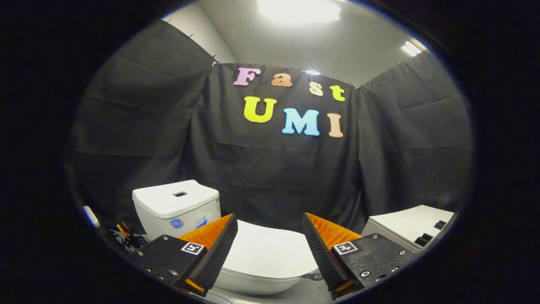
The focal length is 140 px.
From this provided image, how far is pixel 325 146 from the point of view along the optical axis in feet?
4.108

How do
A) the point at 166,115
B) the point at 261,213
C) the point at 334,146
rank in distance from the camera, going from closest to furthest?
the point at 166,115 < the point at 261,213 < the point at 334,146

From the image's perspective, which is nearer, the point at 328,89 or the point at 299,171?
the point at 299,171

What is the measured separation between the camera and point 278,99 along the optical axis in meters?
1.314

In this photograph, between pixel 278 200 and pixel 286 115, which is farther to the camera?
pixel 286 115

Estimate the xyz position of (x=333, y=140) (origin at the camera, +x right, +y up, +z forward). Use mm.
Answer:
(578, 188, 1263)

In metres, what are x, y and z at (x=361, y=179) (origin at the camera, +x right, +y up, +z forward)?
(0.777, -0.226, 1.046)

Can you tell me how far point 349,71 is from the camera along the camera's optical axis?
1.973 m

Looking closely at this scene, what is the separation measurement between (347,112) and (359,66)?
1.789 meters

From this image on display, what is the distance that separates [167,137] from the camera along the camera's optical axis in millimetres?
812

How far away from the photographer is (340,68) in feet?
6.632

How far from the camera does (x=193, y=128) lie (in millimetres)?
1046

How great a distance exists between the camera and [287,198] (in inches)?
44.43

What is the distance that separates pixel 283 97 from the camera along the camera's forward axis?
132.7 centimetres

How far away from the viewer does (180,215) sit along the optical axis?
24.7cm

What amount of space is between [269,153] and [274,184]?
0.305m

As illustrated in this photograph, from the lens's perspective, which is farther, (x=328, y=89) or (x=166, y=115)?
(x=328, y=89)

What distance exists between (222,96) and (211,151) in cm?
62.1

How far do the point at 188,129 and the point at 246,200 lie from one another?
0.868 m

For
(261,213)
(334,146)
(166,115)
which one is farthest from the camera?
(334,146)

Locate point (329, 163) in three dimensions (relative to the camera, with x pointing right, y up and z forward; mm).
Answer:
(516, -65, 1222)

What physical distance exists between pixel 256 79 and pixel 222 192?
1.373 m

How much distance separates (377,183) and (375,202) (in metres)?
0.176
